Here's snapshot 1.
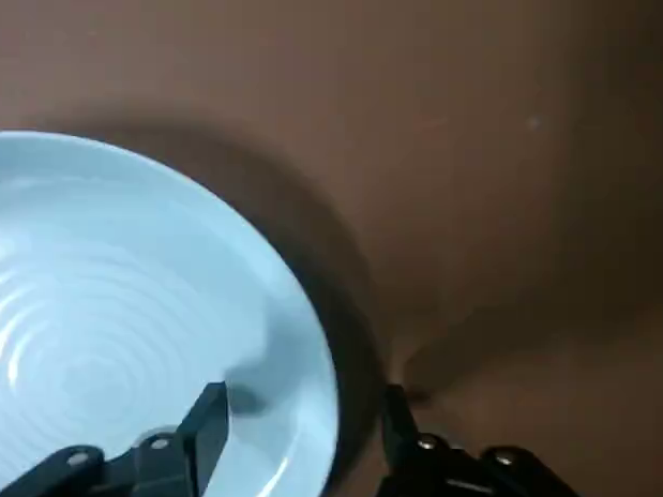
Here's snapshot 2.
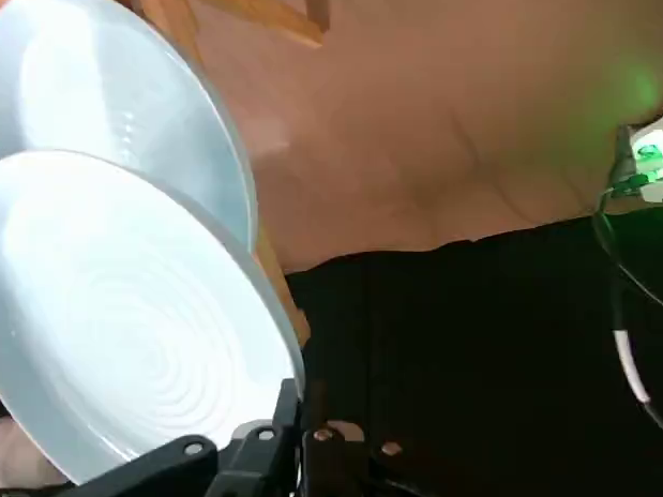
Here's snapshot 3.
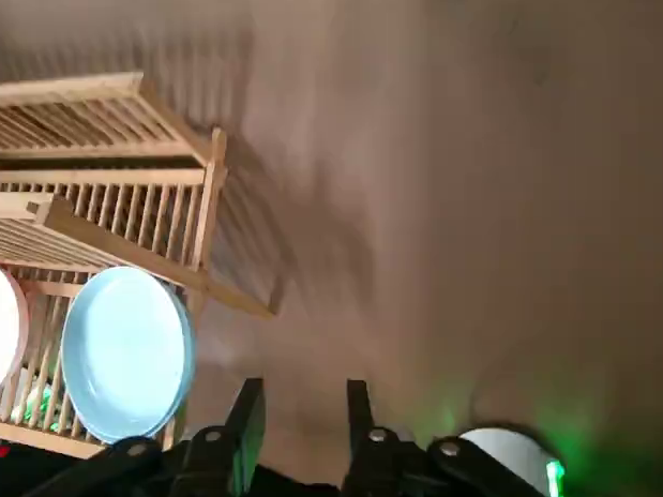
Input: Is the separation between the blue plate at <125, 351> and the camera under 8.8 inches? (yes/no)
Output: no
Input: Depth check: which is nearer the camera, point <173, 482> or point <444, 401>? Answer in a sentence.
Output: Of point <173, 482> and point <444, 401>, the lower depth value goes to point <173, 482>.
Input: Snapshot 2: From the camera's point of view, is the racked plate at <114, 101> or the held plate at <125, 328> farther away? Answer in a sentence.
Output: Out of the held plate at <125, 328> and the racked plate at <114, 101>, the one further from the camera is the racked plate.
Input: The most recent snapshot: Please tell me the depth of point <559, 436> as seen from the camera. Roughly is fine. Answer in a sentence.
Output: Relative to the camera, point <559, 436> sits at a depth of 24 inches.
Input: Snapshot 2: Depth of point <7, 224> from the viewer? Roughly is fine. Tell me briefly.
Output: The distance from the camera to point <7, 224> is 7 inches.
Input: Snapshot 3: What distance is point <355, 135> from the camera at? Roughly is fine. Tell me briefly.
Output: The distance between the lens and point <355, 135> is 19 inches.
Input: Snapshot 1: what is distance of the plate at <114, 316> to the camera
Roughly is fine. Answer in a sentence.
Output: Relative to the camera, the plate at <114, 316> sits at a depth of 6 inches.
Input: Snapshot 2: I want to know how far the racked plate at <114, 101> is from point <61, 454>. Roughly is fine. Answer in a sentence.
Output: The distance from the racked plate at <114, 101> to point <61, 454> is 7 inches.
